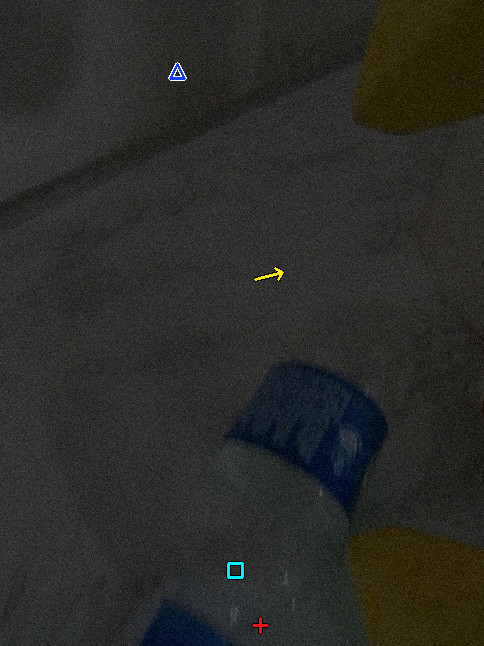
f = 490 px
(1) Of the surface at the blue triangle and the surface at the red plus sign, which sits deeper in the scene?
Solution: Checking the surface at the blue triangle against the surface at the red plus sign, the farther from the camera turns out to be the surface at the blue triangle.
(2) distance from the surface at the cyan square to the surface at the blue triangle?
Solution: The distance of the surface at the cyan square from the surface at the blue triangle is about 14.1 inches.
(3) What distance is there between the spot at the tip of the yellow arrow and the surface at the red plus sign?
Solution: The distance of the spot at the tip of the yellow arrow from the surface at the red plus sign is about 7.5 inches.
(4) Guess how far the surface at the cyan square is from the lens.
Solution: In this image, the depth of the surface at the cyan square is roughly 7.5 inches.
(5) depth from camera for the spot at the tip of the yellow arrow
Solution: From the lens, the spot at the tip of the yellow arrow is about 11.9 inches away.
